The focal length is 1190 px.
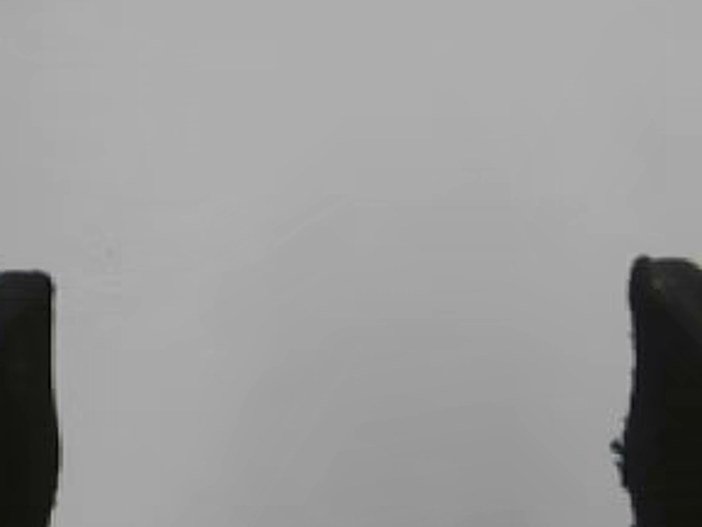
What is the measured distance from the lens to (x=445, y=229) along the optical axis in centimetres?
43.9

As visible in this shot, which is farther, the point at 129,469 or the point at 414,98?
the point at 414,98

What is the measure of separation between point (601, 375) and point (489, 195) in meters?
0.080

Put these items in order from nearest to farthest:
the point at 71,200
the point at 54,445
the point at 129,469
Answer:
1. the point at 54,445
2. the point at 129,469
3. the point at 71,200

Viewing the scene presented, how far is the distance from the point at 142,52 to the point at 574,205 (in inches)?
7.12

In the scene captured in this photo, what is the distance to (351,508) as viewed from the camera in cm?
37.8

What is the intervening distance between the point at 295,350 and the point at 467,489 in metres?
0.072

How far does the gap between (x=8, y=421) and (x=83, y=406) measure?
0.951ft

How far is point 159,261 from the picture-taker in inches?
16.54

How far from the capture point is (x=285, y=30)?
485 mm

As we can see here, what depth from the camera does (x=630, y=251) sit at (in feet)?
1.451

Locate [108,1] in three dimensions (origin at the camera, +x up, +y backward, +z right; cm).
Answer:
(10.8, -48.5, -10.1)

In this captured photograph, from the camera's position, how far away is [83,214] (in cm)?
42.7

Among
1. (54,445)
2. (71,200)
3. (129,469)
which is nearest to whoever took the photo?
(54,445)

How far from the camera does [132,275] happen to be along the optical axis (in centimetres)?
41.5

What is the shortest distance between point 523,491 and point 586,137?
0.496 ft

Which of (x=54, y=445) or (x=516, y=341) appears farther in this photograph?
(x=516, y=341)

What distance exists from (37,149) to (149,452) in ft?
0.419

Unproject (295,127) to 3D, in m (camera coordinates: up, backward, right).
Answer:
(0.052, -0.459, -0.022)

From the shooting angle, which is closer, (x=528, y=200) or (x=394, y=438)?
(x=394, y=438)

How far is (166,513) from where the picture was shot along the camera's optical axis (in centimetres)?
37.2

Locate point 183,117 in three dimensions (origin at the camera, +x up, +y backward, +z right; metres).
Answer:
(0.056, -0.455, -0.065)

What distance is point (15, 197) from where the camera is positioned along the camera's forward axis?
1.406ft
